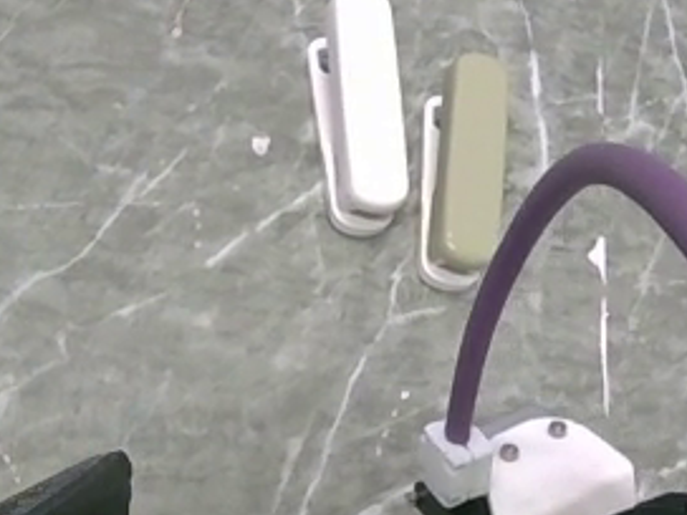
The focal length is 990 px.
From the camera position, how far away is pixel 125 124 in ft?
1.507

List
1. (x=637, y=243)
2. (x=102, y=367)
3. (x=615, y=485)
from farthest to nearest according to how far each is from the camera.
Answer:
1. (x=637, y=243)
2. (x=102, y=367)
3. (x=615, y=485)

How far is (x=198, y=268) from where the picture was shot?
43.6 cm

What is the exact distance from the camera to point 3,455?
14.96 inches

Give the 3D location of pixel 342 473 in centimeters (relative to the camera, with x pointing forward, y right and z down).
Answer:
(41.0, 0.0, 9.1)

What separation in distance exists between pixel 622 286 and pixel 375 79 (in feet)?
0.536

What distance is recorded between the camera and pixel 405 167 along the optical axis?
444mm

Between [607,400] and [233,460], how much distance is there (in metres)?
0.181

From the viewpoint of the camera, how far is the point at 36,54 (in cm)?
46.4

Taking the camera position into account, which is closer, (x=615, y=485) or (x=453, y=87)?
(x=615, y=485)

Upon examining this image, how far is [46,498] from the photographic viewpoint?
126 millimetres

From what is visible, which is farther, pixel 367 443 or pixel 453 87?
pixel 453 87

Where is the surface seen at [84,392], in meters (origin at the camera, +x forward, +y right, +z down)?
(0.399, -0.101, 0.054)

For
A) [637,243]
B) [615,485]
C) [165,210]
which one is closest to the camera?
[615,485]

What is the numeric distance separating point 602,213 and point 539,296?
0.067 metres

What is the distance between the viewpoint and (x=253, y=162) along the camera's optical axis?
1.536 feet

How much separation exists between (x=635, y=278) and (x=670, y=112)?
117 millimetres

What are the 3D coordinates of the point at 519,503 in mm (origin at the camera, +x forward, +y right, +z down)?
(266, 49, 68)

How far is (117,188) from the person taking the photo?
444mm

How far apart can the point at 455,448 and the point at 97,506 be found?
6.08 inches

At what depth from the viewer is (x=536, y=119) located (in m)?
0.527

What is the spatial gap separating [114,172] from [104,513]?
32.2 centimetres
